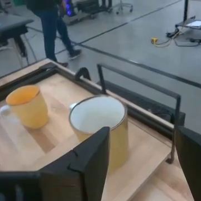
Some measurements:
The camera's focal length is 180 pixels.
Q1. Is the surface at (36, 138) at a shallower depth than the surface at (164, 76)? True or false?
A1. True

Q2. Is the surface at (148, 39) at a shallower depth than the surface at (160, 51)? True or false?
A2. False

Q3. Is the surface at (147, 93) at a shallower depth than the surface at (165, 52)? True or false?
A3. True

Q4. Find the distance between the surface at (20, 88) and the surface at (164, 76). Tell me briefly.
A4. approx 1.87 metres

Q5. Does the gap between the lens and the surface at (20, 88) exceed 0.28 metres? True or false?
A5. True

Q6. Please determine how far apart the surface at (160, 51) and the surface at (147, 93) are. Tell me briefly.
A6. It comes to 1.07 metres.

